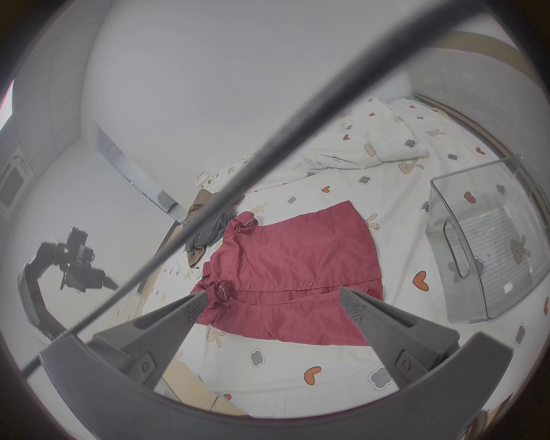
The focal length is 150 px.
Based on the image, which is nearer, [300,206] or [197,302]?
[197,302]

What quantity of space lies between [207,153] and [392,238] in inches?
60.25

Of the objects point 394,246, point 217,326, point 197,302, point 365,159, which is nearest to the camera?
point 197,302

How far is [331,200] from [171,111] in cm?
156.3

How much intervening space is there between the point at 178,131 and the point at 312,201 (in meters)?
1.477

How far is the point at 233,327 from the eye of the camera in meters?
0.350

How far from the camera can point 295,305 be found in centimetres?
30.6

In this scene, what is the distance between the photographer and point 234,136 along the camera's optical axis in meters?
1.095

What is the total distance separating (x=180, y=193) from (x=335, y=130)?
6.860ft

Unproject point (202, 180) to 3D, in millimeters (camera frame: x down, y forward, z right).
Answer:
(-397, 1348, -710)

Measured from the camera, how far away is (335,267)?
0.327 meters

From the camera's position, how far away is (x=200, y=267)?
0.662 m

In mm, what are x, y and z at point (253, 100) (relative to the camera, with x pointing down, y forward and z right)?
(-830, 845, -148)

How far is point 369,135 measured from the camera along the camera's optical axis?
1.507 feet

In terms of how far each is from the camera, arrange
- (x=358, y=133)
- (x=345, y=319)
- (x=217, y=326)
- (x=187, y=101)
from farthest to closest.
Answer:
1. (x=187, y=101)
2. (x=358, y=133)
3. (x=217, y=326)
4. (x=345, y=319)

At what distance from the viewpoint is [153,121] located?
1.094 meters

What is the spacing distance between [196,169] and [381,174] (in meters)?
1.677

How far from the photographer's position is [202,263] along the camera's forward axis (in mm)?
677

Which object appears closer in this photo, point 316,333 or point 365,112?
point 316,333

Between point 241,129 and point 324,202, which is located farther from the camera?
point 241,129

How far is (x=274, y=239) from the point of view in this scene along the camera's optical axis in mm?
500

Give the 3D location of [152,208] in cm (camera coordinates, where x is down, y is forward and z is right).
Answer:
(-29.2, 283.6, -284.1)

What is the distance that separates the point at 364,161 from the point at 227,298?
2.131ft
